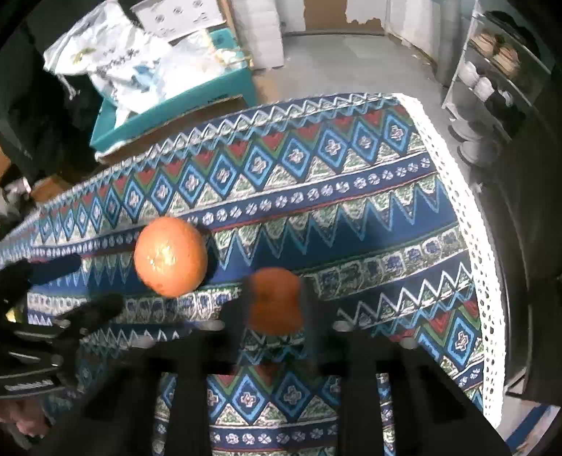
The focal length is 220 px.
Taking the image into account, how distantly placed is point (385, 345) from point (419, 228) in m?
0.127

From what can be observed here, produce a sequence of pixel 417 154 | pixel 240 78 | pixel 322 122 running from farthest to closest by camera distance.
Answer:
pixel 240 78, pixel 322 122, pixel 417 154

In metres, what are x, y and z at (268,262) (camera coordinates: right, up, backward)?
(-0.010, -0.029, -0.184)

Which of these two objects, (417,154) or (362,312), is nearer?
(362,312)

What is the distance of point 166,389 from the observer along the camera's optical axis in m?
0.146

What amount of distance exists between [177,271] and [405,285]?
0.556ft

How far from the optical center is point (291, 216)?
0.633ft

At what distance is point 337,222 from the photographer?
18.4 cm

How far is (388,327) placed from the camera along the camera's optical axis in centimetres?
14.5

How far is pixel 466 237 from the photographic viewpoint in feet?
0.461

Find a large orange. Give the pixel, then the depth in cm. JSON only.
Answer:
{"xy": [170, 256], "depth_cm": 14.4}

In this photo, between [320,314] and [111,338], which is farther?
[111,338]

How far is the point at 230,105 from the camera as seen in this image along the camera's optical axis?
1.191 ft

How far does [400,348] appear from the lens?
0.066 meters

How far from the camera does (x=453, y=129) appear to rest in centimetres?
61.7

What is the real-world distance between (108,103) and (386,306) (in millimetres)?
651

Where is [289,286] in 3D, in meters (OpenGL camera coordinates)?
(0.005, -0.033, -0.123)

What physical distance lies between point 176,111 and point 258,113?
218 millimetres
